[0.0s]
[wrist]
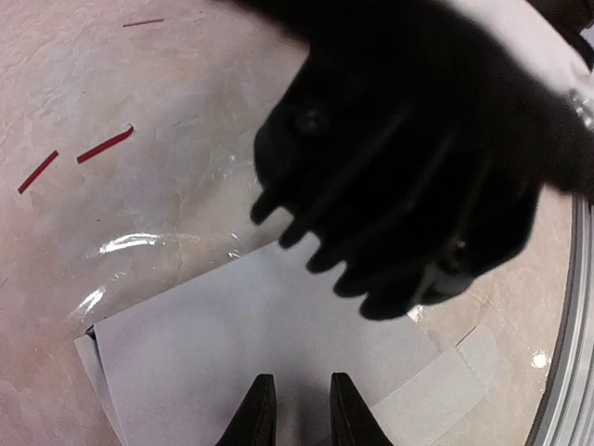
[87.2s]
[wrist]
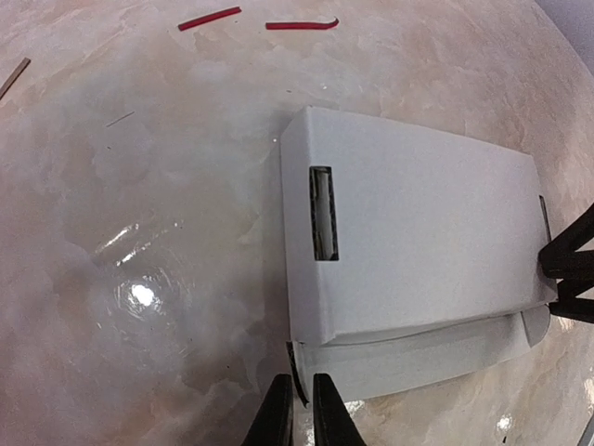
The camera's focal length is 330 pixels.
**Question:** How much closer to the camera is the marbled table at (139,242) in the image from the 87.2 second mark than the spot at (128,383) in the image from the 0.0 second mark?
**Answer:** 23 mm

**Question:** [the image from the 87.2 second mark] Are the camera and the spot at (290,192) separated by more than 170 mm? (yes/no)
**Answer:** no

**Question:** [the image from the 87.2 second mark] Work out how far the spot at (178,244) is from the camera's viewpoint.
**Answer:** about 110 mm

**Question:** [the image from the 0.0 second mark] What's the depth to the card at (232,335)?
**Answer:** about 152 mm

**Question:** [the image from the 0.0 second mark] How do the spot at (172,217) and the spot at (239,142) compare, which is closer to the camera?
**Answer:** the spot at (172,217)

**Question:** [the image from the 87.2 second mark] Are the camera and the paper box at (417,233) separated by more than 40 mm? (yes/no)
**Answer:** yes

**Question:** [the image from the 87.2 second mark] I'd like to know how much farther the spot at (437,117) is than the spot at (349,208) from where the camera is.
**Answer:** about 62 mm

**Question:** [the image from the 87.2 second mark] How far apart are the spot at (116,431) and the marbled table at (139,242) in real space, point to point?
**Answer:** about 69 mm

